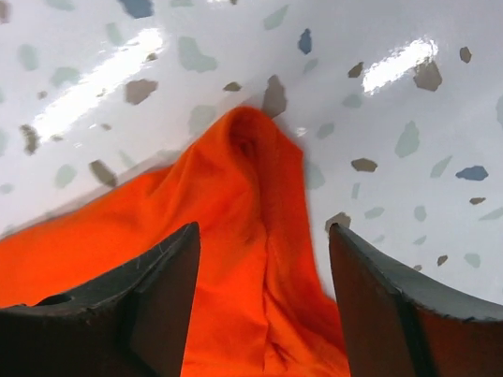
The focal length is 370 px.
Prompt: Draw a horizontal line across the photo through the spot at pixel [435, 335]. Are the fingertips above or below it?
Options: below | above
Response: above

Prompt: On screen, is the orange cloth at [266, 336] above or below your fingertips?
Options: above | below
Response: below

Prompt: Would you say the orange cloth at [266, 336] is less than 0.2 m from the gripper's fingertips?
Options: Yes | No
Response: Yes

